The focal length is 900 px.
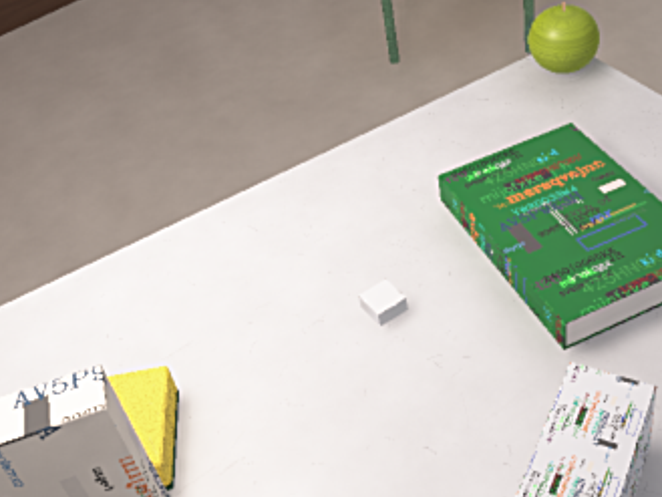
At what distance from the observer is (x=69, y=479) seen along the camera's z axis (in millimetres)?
571

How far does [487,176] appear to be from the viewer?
0.866 meters

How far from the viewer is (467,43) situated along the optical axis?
2.556 m

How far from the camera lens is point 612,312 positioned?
0.740m

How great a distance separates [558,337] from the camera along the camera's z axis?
74.2cm

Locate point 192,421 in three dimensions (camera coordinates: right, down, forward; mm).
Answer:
(-113, 141, 756)

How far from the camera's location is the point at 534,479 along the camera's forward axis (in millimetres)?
583

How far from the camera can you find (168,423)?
0.726 metres

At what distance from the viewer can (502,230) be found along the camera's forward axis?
0.809 metres

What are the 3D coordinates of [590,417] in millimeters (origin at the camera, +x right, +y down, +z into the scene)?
(175, 113, 608)

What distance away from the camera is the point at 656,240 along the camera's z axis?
0.768m

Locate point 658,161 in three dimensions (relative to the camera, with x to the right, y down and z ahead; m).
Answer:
(0.328, -0.087, 0.887)
